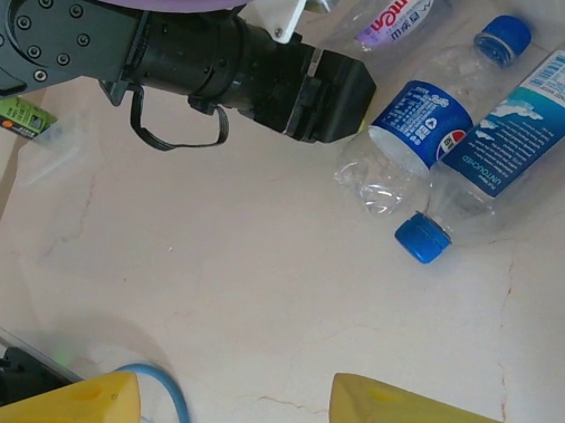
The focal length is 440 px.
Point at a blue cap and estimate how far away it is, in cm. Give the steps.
Location: (418, 234)
Edge pixels: (405, 221), (439, 255)
Size in pixels = √((439 - 405)² + (255 - 221)²) = 48 px
Actual size ≈ 3.0 cm
Distance = focal length × actual size / size in pixels = 440 × 3.0 / 48 = 27.5 cm
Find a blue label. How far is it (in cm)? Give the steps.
Location: (423, 115)
Edge pixels: (406, 143), (448, 95)
Size in pixels = √((448 - 406)² + (143 - 95)²) = 64 px
Actual size ≈ 4.1 cm
Distance = focal length × actual size / size in pixels = 440 × 4.1 / 64 = 28.2 cm
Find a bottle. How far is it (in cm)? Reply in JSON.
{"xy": [385, 162], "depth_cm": 30.9}
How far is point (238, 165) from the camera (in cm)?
43.3
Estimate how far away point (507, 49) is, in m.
0.290
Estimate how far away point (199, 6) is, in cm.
19.7
